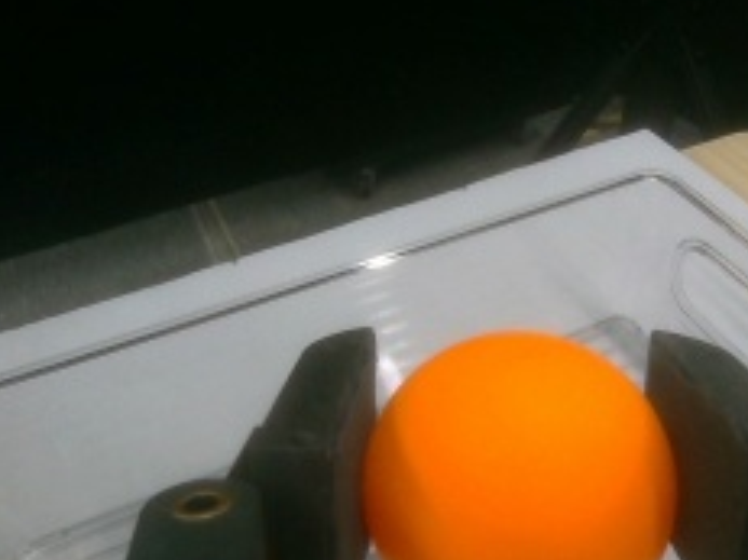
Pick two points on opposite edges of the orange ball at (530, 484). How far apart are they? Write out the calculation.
True size ~ 3.6 cm
Edges: (382, 559), (657, 421)
Size in the image = sqrt((657 - 382)**2 + (559 - 421)**2) = 308 px
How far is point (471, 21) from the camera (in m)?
1.148
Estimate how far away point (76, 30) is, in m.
0.932
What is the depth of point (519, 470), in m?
0.075
